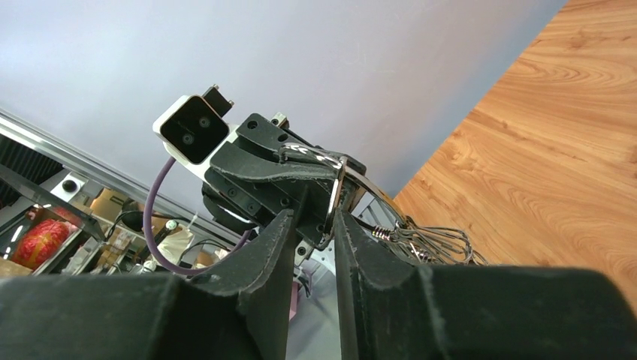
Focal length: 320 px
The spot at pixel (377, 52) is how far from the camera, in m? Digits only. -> 0.655
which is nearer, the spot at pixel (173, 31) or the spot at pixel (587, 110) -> spot at pixel (587, 110)
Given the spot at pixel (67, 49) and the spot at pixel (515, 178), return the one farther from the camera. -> spot at pixel (67, 49)
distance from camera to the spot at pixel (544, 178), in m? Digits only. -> 0.453
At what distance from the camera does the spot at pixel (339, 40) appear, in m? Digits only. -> 0.639
